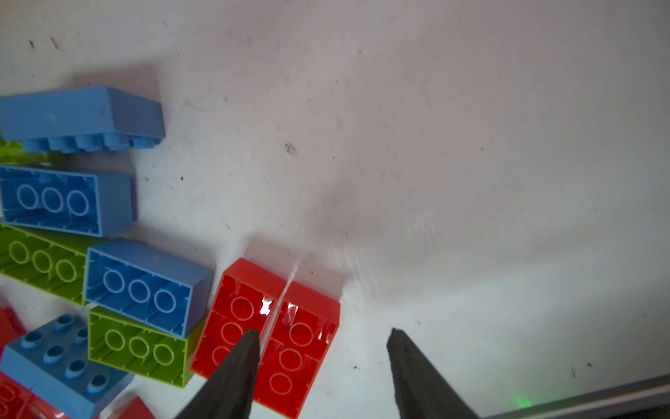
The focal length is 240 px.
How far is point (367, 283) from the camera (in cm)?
13.8
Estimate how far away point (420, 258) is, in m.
0.132
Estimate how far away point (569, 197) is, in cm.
11.7
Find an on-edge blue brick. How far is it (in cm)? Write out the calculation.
Location: (80, 203)
Edge pixels: (63, 231), (67, 171)
Size in the image = √((67 − 63)² + (231 − 171)²) = 60 px
Actual size ≈ 3.2 cm
Distance = focal length × actual size / size in the image = 240 × 3.2 / 60 = 12.8 cm
